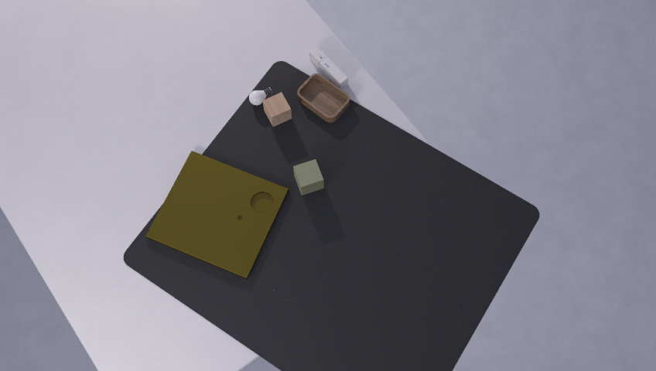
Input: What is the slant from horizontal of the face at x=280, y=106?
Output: 0°
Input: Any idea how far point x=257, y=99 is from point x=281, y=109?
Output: 4.8 centimetres
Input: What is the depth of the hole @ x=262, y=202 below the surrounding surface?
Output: 0.5 centimetres
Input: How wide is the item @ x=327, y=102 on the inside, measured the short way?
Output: 4.6 centimetres
